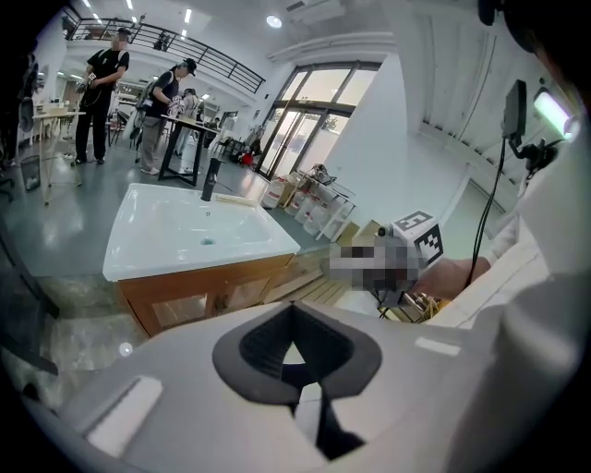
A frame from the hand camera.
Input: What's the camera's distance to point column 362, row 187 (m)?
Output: 2.244 m
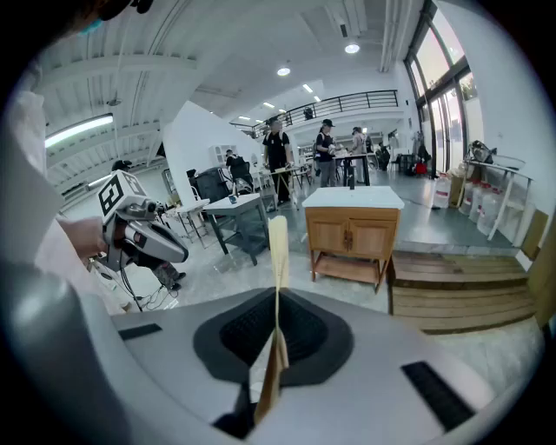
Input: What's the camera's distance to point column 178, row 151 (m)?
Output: 2.162 m
